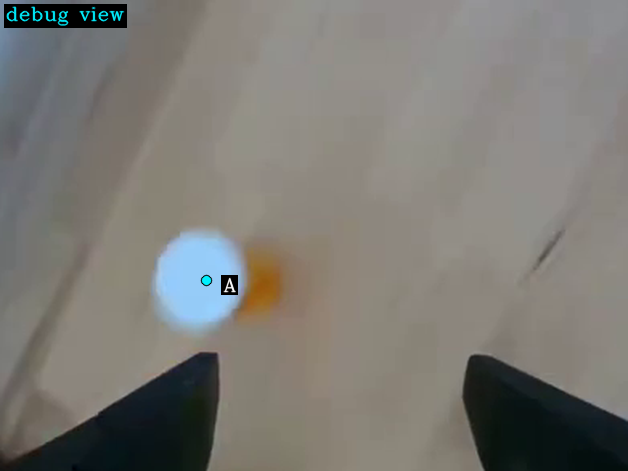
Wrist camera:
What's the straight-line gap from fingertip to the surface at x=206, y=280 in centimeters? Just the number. 13.6
